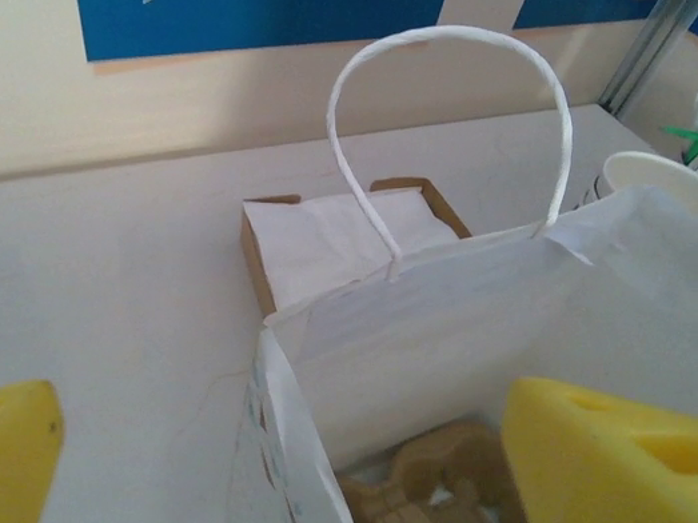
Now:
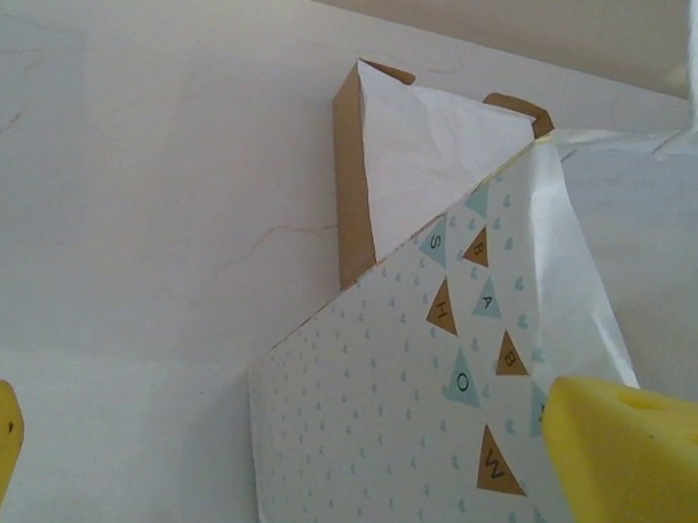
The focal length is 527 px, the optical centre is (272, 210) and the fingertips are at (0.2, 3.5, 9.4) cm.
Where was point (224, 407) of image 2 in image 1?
out of view
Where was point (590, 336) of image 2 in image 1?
[317, 484]
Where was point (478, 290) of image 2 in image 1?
[269, 453]
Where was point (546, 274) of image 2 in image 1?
[286, 438]
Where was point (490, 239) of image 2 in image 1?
[263, 410]
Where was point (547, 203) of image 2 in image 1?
[278, 382]
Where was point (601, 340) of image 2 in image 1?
[323, 486]
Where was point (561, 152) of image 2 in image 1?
[289, 326]
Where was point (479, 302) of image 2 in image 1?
[272, 463]
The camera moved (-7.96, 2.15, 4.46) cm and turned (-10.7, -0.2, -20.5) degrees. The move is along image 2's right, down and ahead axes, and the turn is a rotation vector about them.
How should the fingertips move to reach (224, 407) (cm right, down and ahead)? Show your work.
Match in image 1: out of view, so can't triangulate
Estimated depth ≈ 33.4 cm
Right of the camera = (x − centre x) × depth / focal length = (224 − 272) × 33.4 / 527 = -3.0 cm
Down from the camera = (y − centre y) × depth / focal length = (407 − 210) × 33.4 / 527 = 12.5 cm
Offset = (right, down, depth) − fingertips = (-3.0, 12.5, 33.4) − (0.2, 3.5, 9.4) = (-3.2, 9.0, 24.0) cm
Between the fingers? no
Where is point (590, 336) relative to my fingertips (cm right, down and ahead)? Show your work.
Match in image 1: (317, 484)
Lens distortion: small
With the camera's turn undone = (317, 484) rotated by (10.7, 0.2, 20.5) degrees = (241, 369)
Shift in x = 241 − 590 = -349 px
Pixels from centre = 241 − 272 = -31 px
Depth = (focal length × move right − pixels from centre × move ahead) / shift = (527 × (-7.96) − (-31) × 4.46) / (-349) = (-4194.92 − (-138.26)) / (-349) = -4056.66 / (-349) = 11.6 cm
Right of the camera = (x − centre x) × depth / focal length = (590 − 272) × 11.6 / 527 = 7.0 cm
Down from the camera = (y − centre y) × depth / focal length = (336 − 210) × 11.6 / 527 = 2.8 cm
Offset = (right, down, depth) − fingertips = (7.0, 2.8, 11.6) − (0.2, 3.5, 9.4) = (6.8, -0.7, 2.2) cm
Between the fingers? no
